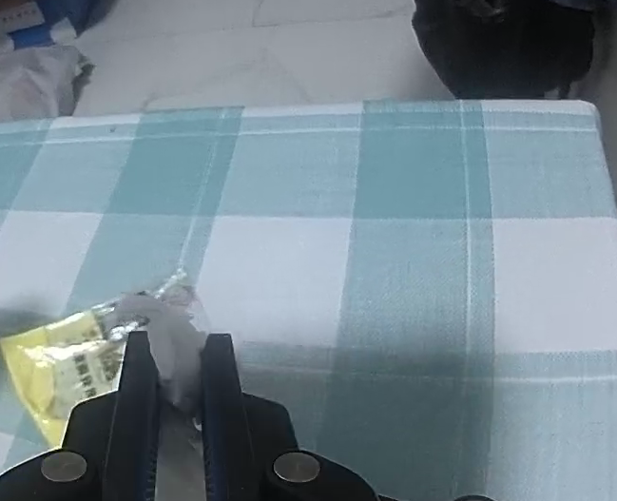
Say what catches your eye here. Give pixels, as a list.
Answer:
- yellow snack wrapper (60, 365)

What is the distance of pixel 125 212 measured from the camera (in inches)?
12.84

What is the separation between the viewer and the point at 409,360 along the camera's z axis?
0.250 metres

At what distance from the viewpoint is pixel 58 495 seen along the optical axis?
0.069m

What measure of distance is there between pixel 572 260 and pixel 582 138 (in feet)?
0.263

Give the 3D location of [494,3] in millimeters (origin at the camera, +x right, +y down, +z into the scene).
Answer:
(143, -172, 386)

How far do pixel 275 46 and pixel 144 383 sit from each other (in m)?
1.095

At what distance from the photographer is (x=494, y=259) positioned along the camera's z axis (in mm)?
269

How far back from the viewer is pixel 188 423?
0.116m

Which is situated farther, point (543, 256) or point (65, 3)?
point (65, 3)

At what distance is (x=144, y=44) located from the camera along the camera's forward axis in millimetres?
1194

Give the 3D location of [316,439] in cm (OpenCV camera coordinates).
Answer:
(0.5, 7.8, 23.7)

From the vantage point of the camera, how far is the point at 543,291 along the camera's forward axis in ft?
0.836

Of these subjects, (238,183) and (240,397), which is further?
(238,183)

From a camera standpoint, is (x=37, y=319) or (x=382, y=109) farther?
(x=382, y=109)

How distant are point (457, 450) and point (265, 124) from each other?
0.708 feet

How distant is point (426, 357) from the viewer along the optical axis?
249 millimetres

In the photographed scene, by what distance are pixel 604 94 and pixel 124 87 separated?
938mm
